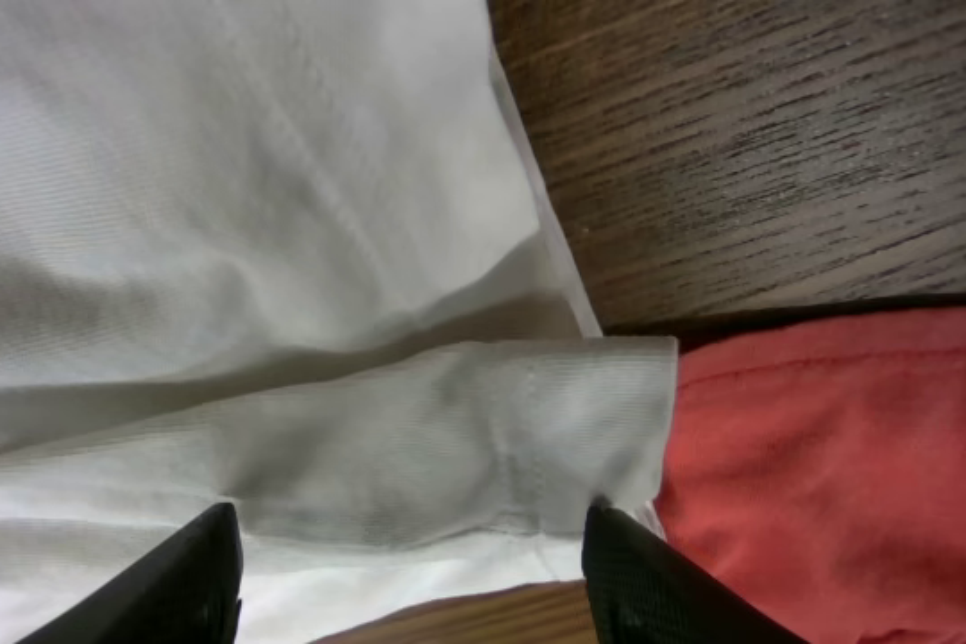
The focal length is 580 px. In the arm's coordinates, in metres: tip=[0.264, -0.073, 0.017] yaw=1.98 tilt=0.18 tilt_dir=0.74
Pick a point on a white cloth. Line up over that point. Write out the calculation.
White cloth: at (199, 208)
Where the gripper would land: (422, 504)
Gap right in the image ≈ -0.030 m
Gap up in the image ≈ 0.049 m
Image right, in the arm's axes = (cos(yaw), sin(yaw)) = (cos(1.98), sin(1.98)) = (-0.398, 0.917)
Image up, in the arm's axes = (-sin(yaw), cos(yaw)) = (-0.917, -0.398)
Move = gap right * image right + gap up * image up = -0.030 * (-0.398, 0.917) + 0.049 * (-0.917, -0.398) = (-0.033, -0.047) m
New position = tip + move = (0.264, -0.073) + (-0.033, -0.047) = (0.231, -0.120) m
Length of the move = sqrt((-0.033)^2 + (-0.047)^2) = 0.057 m
Lined up before the move (within 0.02 m)? 0.057 >= 0.02, so no
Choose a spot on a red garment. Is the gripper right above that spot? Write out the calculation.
Red garment: at (830, 501)
Where the gripper would land: (422, 504)
Gap right in the image ≈ 0.094 m
Gap up in the image ≈ -0.025 m
Image right, in the arm's axes = (cos(yaw), sin(yaw)) = (cos(1.98), sin(1.98)) = (-0.398, 0.917)
Image up, in the arm's axes = (-sin(yaw), cos(yaw)) = (-0.917, -0.398)
Move = gap right * image right + gap up * image up = 0.094 * (-0.398, 0.917) + (-0.025) * (-0.917, -0.398) = (-0.014, 0.096) m
New position = tip + move = (0.264, -0.073) + (-0.014, 0.096) = (0.250, 0.023) m
Length of the move = sqrt((-0.014)^2 + 0.096^2) = 0.097 m
Lined up (within 0.02 m)? 0.097 >= 0.02, so no
